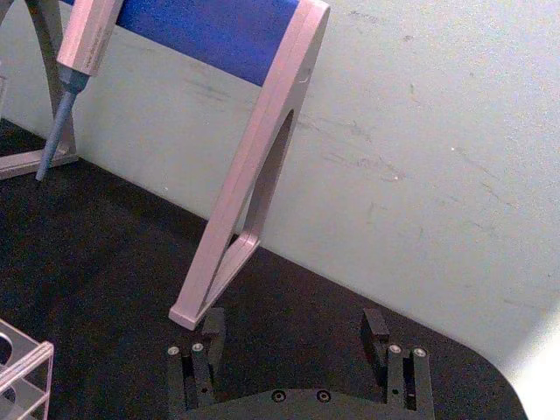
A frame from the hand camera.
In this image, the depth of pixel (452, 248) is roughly 391 mm.
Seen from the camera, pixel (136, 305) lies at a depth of 298 mm.
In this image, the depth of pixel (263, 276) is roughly 398 mm.
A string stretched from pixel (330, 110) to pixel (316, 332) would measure 235 mm.
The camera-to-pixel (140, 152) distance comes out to 462 mm.
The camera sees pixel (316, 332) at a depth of 346 mm.
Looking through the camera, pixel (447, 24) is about 322 mm away.
